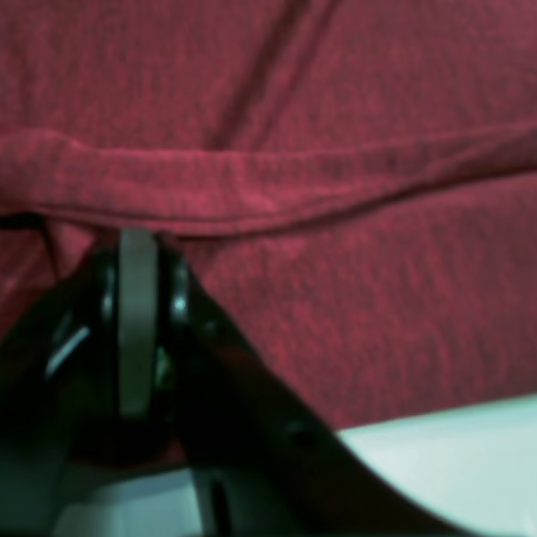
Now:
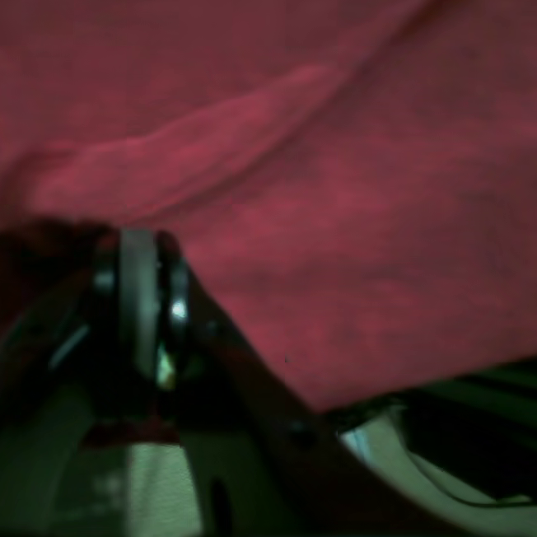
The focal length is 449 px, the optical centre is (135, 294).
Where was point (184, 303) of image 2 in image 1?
on the gripper
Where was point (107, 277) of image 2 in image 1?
on the gripper
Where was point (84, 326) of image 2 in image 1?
on the gripper
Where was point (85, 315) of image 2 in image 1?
on the gripper
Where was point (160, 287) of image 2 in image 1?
on the gripper
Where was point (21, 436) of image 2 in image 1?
on the gripper
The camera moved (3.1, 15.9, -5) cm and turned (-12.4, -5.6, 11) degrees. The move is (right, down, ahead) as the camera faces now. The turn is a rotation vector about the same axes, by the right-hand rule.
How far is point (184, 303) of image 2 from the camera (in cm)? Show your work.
In image 1: it moves with the camera, so can't triangulate
Estimated depth ≈ 9.3 cm
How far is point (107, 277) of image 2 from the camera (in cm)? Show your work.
In image 1: it moves with the camera, so can't triangulate
Estimated depth ≈ 9.6 cm
